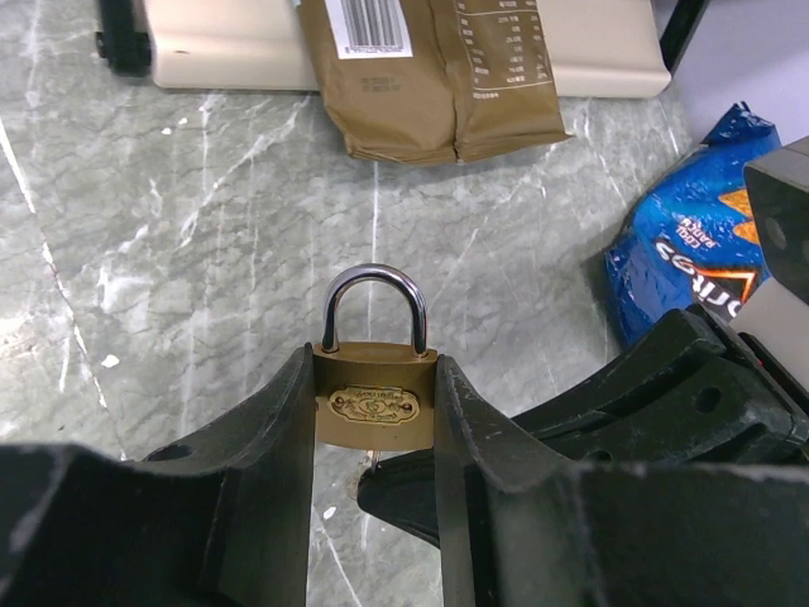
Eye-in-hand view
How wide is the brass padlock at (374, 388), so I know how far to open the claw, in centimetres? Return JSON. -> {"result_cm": 3}
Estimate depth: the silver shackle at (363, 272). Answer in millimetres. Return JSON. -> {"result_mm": 135}
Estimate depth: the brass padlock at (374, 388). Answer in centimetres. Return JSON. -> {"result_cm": 14}
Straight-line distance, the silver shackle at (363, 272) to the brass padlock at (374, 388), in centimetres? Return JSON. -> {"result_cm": 3}
